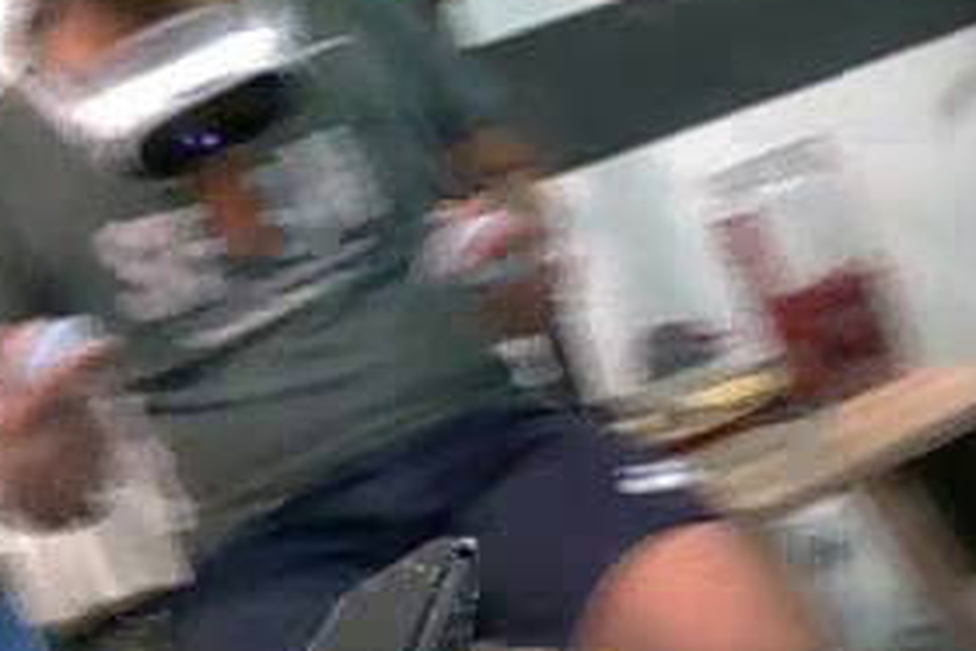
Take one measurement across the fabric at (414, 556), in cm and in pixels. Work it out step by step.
True size ≈ 37.0 cm
Endpoints: (183, 616), (695, 485)
Size in the image = √((695 − 183)² + (616 − 485)²) = 528 px
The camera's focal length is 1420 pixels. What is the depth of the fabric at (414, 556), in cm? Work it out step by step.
Distance = focal length × true size ÷ size in the image = 1420 × 37.0 ÷ 528 = 99.5 cm
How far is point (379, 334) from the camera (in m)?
1.06
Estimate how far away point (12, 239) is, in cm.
103.2
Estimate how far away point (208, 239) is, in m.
1.04
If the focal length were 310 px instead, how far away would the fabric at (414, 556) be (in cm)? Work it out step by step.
Distance = focal length × true size ÷ size in the image = 310 × 37.0 ÷ 528 = 21.7 cm
